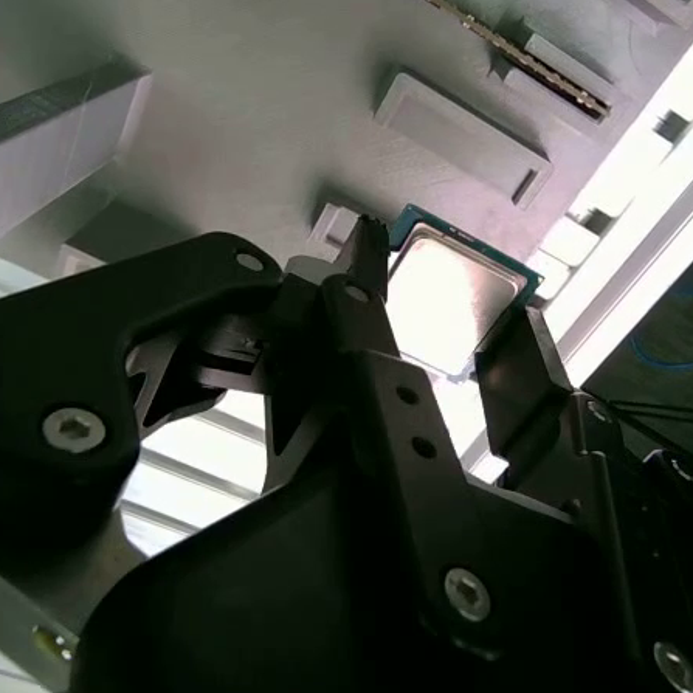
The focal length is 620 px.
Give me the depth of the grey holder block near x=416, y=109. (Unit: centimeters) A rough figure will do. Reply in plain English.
19 centimetres, roughly.
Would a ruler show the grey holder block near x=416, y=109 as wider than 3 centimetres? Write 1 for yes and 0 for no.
0
